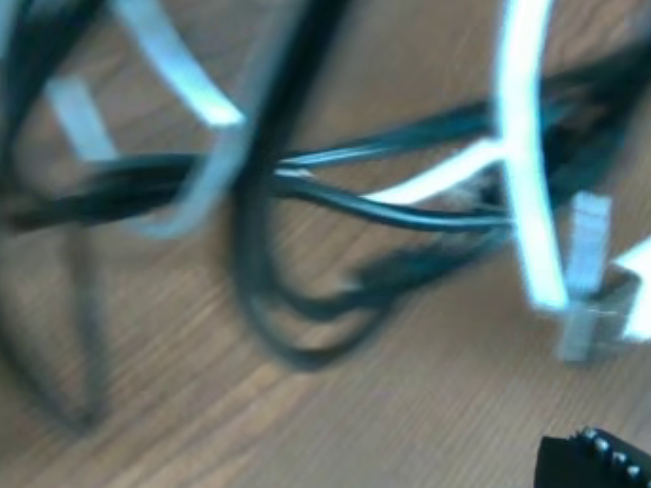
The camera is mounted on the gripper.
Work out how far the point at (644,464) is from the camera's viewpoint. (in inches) 3.3 inches.
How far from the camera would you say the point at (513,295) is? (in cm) 44.6 centimetres.
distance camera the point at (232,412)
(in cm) 35.4 centimetres.
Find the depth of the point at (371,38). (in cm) 56.9 centimetres.
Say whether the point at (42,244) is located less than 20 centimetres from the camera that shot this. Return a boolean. False
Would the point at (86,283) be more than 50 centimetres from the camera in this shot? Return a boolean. False
